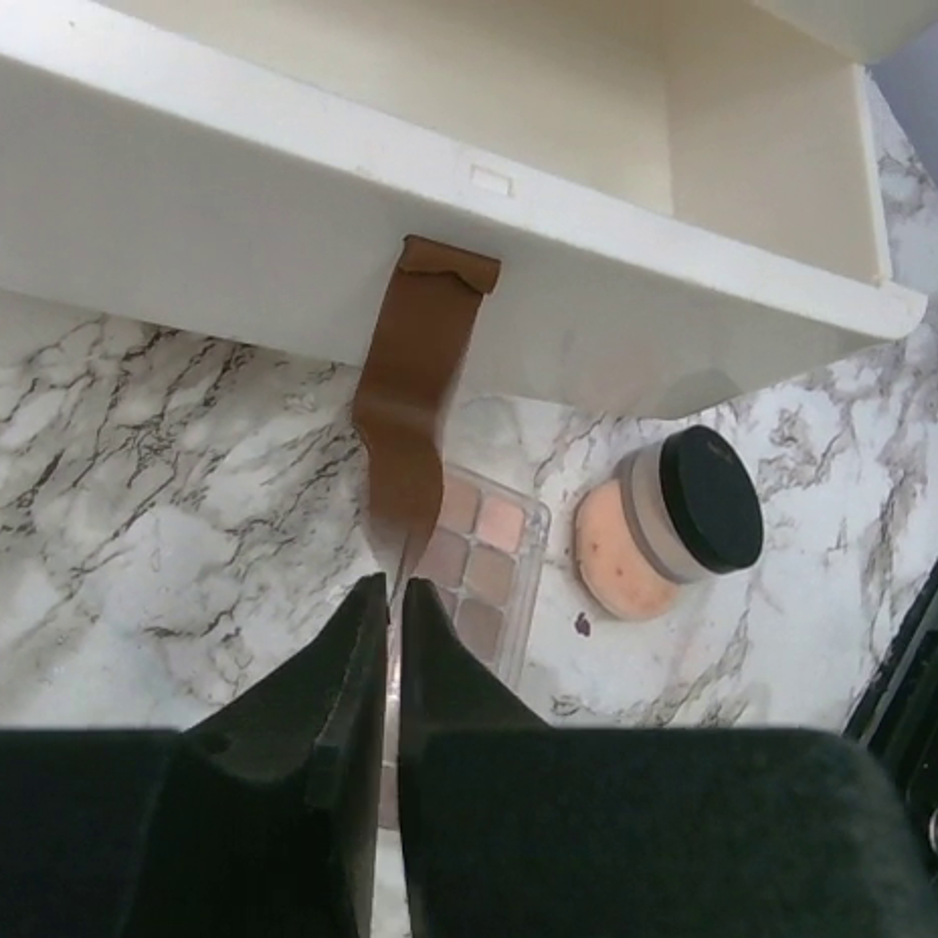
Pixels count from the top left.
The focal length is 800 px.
Question: If the two objects were slid sideways until they lined up along the camera's line of sight, which would be blocked from view, the brown pull strap @ x=423, y=364 or the pink palette @ x=478, y=556?
Answer: the pink palette

Question: If you stood beside the camera facing the same way as the lens, which side is the drawer @ x=265, y=195 on, right or left?
Answer: left

Question: With +z pointing forward from the camera, does the pink palette @ x=478, y=556 have the lesser z coordinate compared with the brown pull strap @ x=423, y=364?
Answer: no

